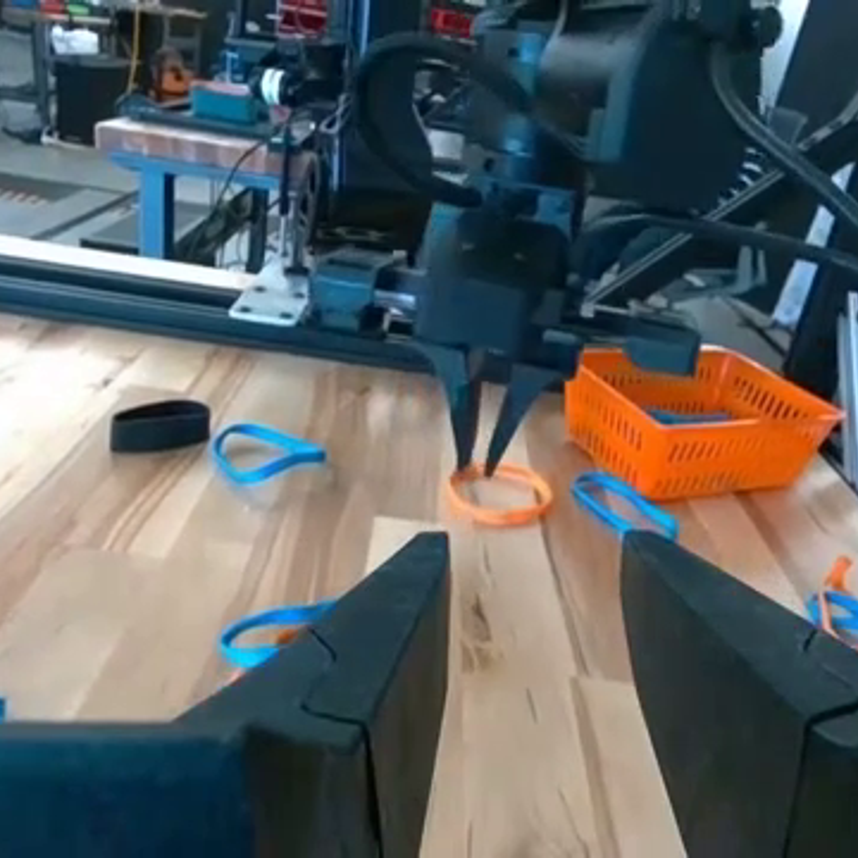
Operator: left or right of the jaws: the orange basket near 642,425
Robot: Right
Operator: How far does the arm still need to advance before the fingertips are even with the orange basket near 642,425?
Robot: ~31.4 centimetres
